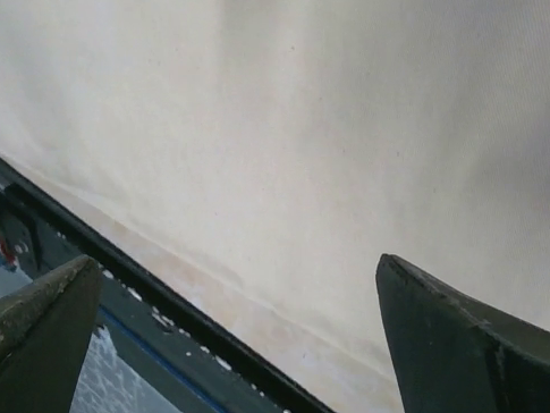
Along the viewing direction, how far away is pixel (159, 87)? Use a full sentence.
The camera is separated from pixel (159, 87) by 24.7cm.

Is pixel (408, 266) nearer the camera than pixel (516, 262) is? Reply YES or NO.
YES.

What's the distance to pixel (58, 277) from the camera position? Use a full sentence.
The range from the camera to pixel (58, 277) is 11.8cm.

Not the pixel distance, the real one: how far is pixel (516, 262) from pixel (408, 266)? Use a full sentence.
distance from pixel (516, 262) to pixel (408, 266) is roughly 7.6cm

How far away does pixel (378, 384) sit from the point where this was shot? Use a full sentence.
The picture puts pixel (378, 384) at a depth of 27.4cm.

Is the camera closer to pixel (236, 56) than to pixel (118, 192)? Reply YES or NO.
YES.

